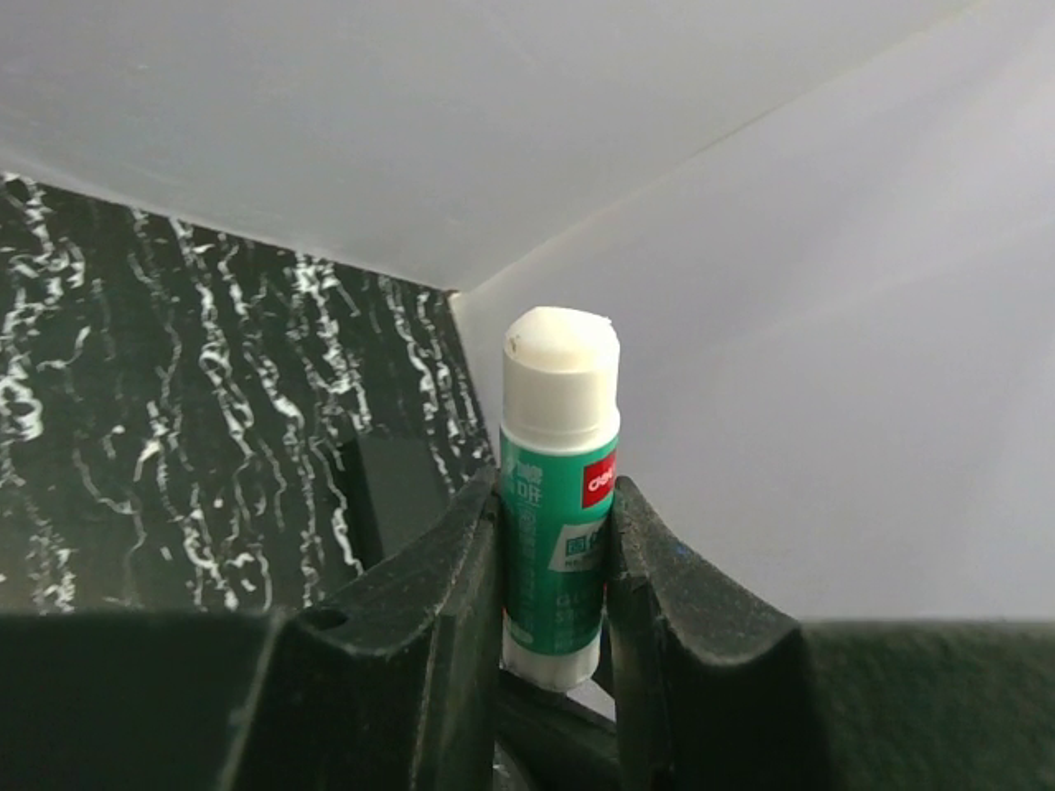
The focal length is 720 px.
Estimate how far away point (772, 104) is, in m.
0.815
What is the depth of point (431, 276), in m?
0.917
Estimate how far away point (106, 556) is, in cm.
46.9
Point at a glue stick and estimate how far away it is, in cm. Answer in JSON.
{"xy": [562, 341], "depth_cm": 10.4}
